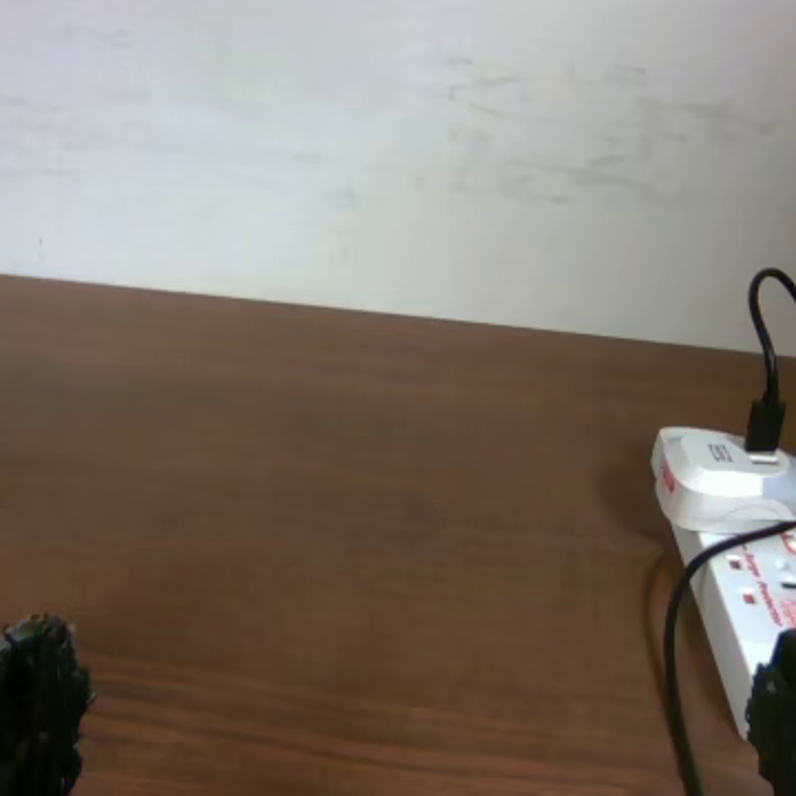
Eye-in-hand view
**How far is it, along the gripper's heading, from the fingertips to the white adapter? Round it.**
23 cm

**does the gripper need to shift left to line up with the white adapter**
no

